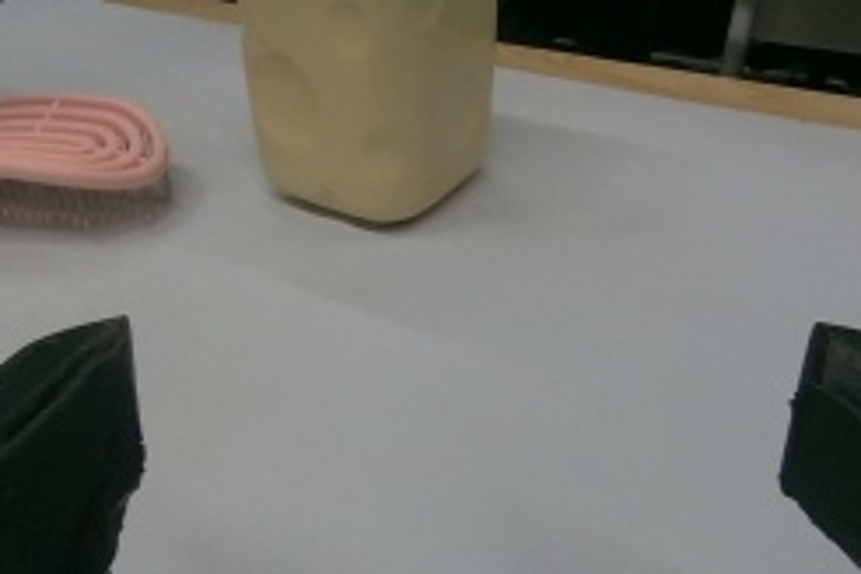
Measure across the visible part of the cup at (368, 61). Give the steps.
Actual size ≈ 10.0 cm
Endpoints: (243, 61), (495, 61)
Size in the image = 495 - 243 = 252 px
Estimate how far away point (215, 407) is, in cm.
23.6
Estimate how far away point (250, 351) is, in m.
0.26
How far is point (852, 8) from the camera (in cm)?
142.2
